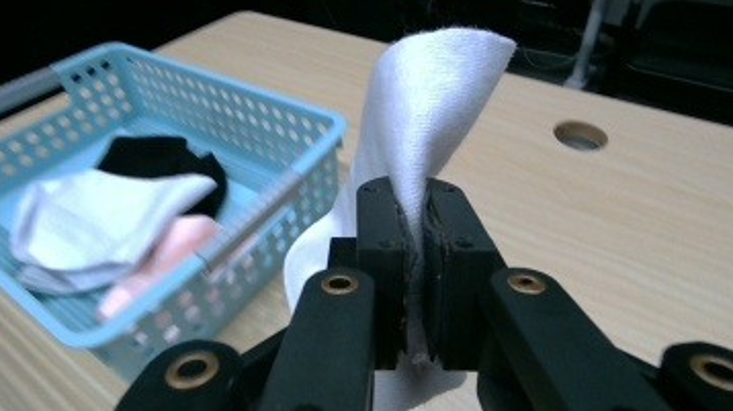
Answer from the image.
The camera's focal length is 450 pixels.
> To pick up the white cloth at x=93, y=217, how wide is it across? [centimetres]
Just about 13.1 cm.
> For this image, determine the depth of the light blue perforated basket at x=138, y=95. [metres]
Depth: 0.461 m.
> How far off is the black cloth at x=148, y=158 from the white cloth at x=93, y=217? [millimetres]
It's about 91 mm.
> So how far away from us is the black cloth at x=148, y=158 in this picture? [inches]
Roughly 15.9 in.
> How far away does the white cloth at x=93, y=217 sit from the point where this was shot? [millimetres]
Roughly 328 mm.
